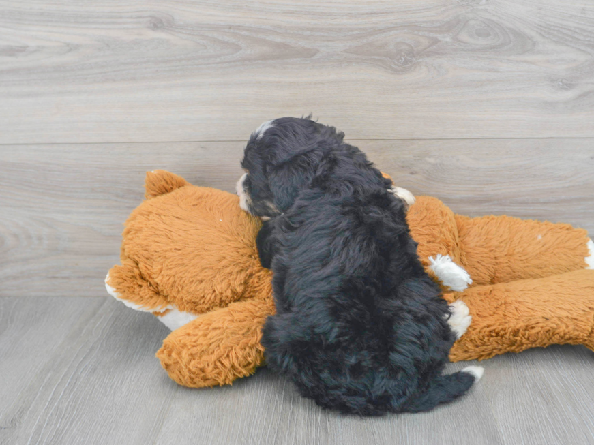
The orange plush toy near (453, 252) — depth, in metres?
Maybe 0.719 metres.
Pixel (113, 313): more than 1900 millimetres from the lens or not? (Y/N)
N
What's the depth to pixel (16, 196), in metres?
Depth: 0.835 metres.
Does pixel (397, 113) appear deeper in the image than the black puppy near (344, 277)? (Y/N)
Y
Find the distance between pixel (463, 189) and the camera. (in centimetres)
It's roughly 81.3 centimetres from the lens.
